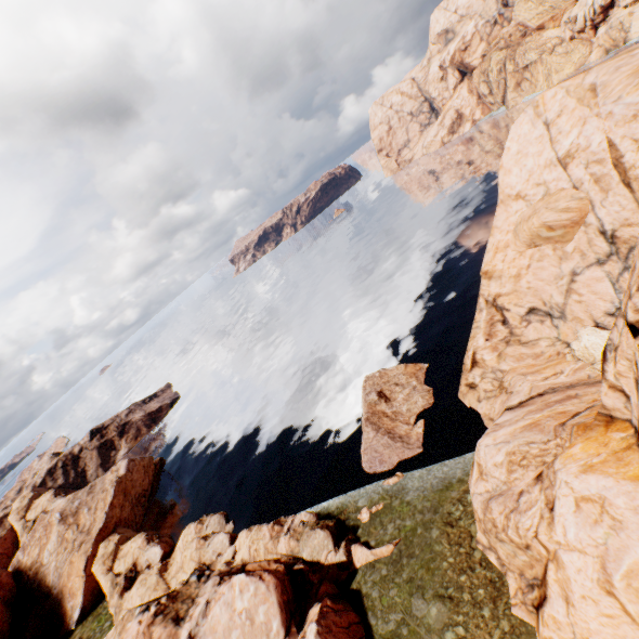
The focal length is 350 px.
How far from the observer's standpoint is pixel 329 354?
5873 cm

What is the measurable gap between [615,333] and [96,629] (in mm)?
56158

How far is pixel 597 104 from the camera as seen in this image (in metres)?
20.5

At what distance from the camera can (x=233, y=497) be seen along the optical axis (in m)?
44.8

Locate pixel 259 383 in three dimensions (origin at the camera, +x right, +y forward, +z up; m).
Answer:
(-11.86, 67.81, -12.73)

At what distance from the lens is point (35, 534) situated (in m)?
59.5

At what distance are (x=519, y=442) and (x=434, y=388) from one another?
17.6m

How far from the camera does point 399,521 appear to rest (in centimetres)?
2647

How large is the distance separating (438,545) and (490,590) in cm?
436

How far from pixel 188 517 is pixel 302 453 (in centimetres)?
1997

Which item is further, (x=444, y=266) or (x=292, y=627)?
(x=444, y=266)

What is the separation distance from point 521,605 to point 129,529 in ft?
175

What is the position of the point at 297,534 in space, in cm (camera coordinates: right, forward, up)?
(-189, 2897, -1813)

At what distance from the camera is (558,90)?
23.4 meters

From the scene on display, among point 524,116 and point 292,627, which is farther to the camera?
point 524,116

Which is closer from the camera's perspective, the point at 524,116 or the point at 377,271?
the point at 524,116

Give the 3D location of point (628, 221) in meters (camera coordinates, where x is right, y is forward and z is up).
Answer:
(17.27, 19.72, 5.46)

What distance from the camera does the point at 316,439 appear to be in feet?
143

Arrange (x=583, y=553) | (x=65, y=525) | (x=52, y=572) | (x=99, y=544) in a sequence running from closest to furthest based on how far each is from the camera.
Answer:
(x=583, y=553)
(x=99, y=544)
(x=52, y=572)
(x=65, y=525)

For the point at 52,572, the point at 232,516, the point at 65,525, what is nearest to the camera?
the point at 232,516

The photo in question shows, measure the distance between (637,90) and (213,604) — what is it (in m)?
37.8

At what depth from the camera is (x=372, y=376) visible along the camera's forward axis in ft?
142

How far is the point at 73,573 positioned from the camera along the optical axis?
45767 millimetres
